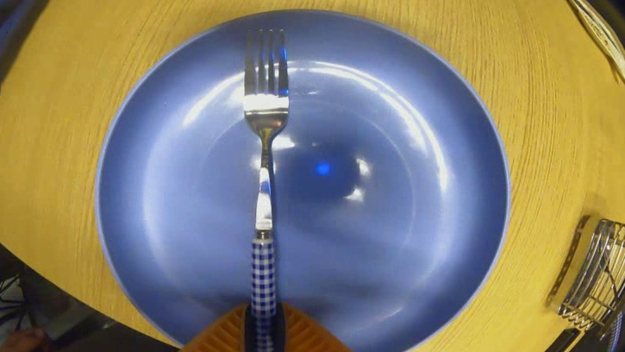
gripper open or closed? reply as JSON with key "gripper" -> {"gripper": "closed"}
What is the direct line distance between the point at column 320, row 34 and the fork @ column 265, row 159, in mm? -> 76 millimeters
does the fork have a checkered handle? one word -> Yes
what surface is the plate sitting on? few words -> light wood-look tabletop
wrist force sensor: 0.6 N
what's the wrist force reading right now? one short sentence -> The wrist force sensor reads 0.6 N.
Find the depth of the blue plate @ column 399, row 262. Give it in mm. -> 144 millimeters
